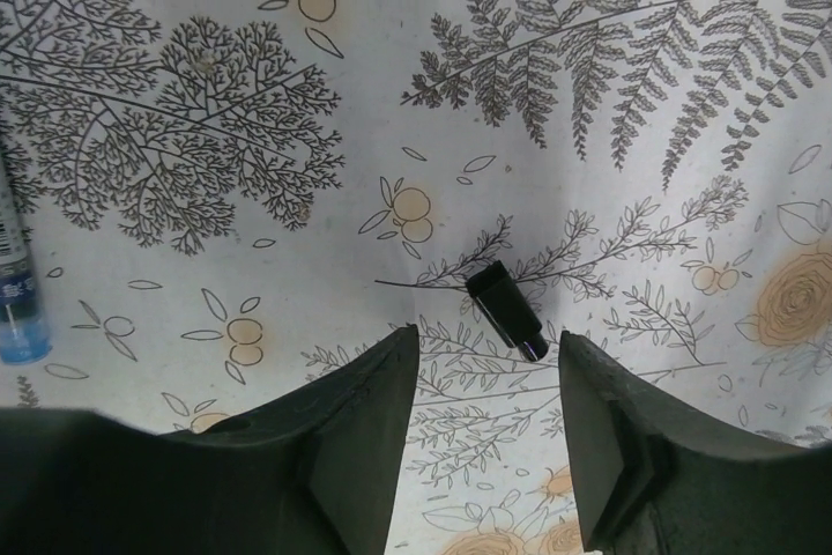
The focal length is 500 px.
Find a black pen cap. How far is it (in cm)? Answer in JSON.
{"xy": [494, 291], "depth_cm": 14.4}
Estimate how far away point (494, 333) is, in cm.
16.4
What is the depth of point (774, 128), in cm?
15.4
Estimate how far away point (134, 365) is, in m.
0.140
